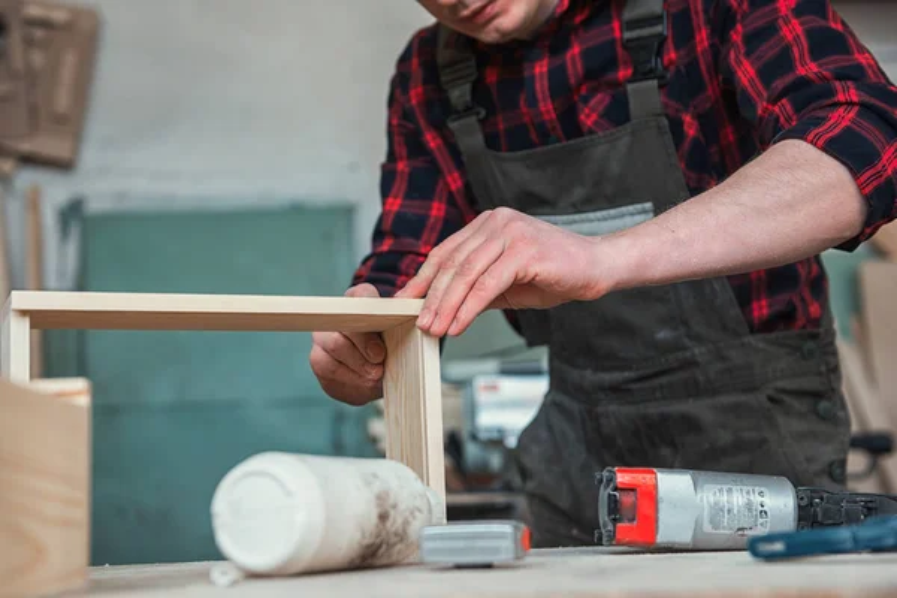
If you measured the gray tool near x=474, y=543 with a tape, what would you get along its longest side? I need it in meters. 0.075
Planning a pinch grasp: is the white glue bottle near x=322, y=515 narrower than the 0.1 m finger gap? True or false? True
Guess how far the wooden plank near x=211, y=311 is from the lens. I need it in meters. 1.418
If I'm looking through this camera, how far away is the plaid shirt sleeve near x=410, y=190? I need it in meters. 2.058
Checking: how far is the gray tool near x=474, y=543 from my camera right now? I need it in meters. 1.176
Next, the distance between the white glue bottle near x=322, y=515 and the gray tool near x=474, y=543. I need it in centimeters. 11.1
